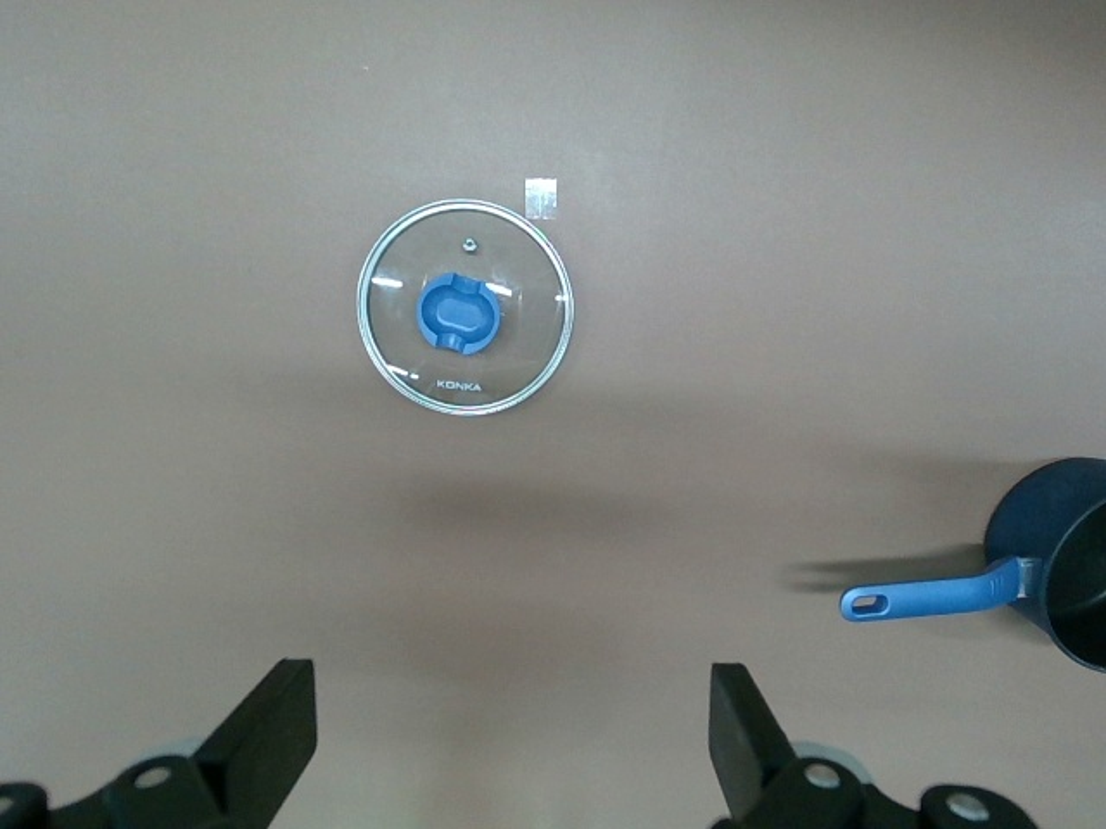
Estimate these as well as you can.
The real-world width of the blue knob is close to 6 cm.
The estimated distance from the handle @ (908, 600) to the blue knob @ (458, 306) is 40 cm.
